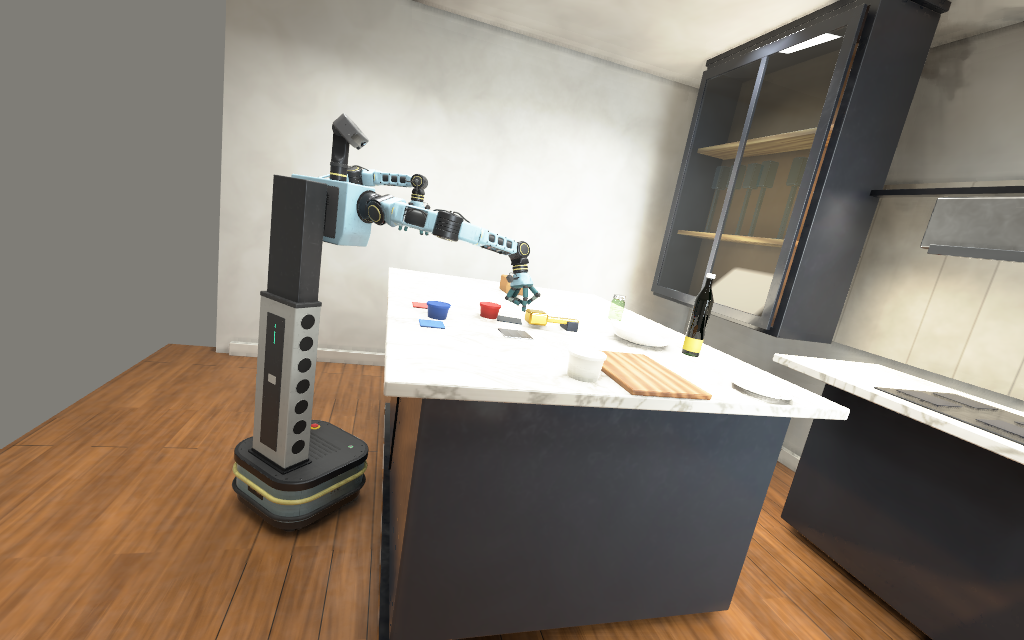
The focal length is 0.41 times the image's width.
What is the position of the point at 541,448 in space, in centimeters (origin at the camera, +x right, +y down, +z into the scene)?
(8.4, 36.6, 125.4)

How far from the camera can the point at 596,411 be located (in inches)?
50.05

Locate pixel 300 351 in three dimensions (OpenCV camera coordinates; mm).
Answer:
(-771, 115, 1608)

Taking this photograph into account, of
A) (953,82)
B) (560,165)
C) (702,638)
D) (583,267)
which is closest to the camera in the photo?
(702,638)

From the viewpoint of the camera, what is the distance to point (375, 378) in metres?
3.36

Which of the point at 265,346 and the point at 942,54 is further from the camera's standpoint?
the point at 942,54

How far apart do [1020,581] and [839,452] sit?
67.1 centimetres

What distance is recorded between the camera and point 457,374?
1102mm

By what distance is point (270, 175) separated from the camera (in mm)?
3133

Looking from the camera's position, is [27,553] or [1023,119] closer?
[27,553]

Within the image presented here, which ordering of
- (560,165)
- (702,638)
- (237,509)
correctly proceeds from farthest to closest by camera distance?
1. (560,165)
2. (237,509)
3. (702,638)

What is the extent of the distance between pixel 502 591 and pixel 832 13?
122.55 inches

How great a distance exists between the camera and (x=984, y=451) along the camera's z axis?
1.59 metres

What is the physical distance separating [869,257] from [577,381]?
102.58 inches

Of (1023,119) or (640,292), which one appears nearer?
(1023,119)

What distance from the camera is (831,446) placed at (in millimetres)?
2112

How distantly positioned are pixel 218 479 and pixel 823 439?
2.83 m

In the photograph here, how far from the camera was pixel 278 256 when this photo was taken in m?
1.59

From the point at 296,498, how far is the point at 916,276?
10.911ft

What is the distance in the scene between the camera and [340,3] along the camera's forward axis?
2989 millimetres

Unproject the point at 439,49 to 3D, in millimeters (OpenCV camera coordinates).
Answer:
(-528, -1969, 3210)

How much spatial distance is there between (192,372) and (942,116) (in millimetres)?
4794

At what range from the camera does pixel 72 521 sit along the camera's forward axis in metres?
1.60
